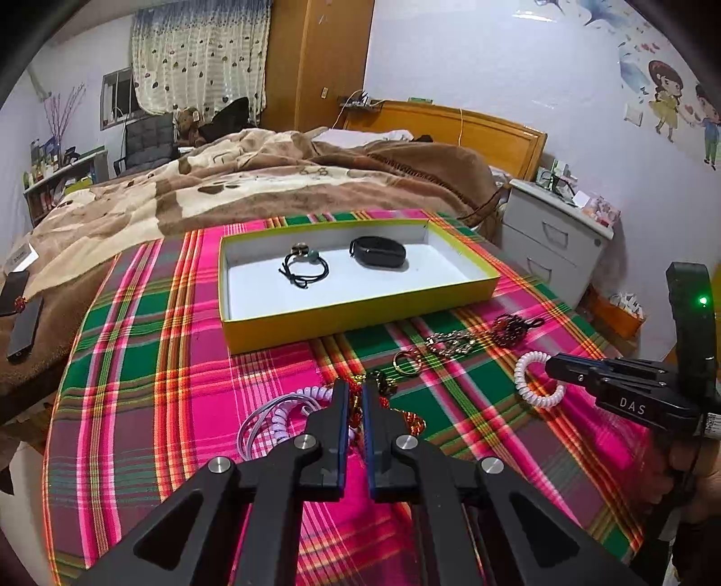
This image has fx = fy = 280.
Which has the larger distance to the camera, pixel column 136, row 386 or pixel column 329, row 130? -> pixel column 329, row 130
Which has the larger distance to the camera, pixel column 232, row 453 or pixel column 468, row 140? -> pixel column 468, row 140
Which has the larger distance to the camera, pixel column 398, row 286 or pixel column 576, row 361? -> pixel column 398, row 286
Which has the larger distance to the camera, the lilac coil at column 284, row 413 or pixel column 517, row 376? -> pixel column 517, row 376
